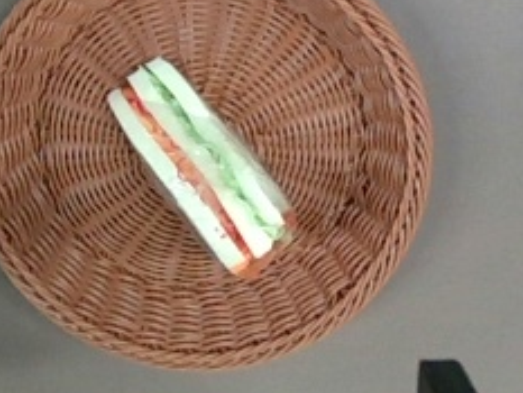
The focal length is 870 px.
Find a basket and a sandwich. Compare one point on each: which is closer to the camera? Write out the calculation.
Basket: at (279, 39), depth: about 57.7 cm
Sandwich: at (214, 178), depth: about 51.2 cm
Depths: 51.2 < 57.7
Closer to the camera: sandwich
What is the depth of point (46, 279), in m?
0.572
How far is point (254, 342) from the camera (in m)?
0.590
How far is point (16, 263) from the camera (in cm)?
55.9
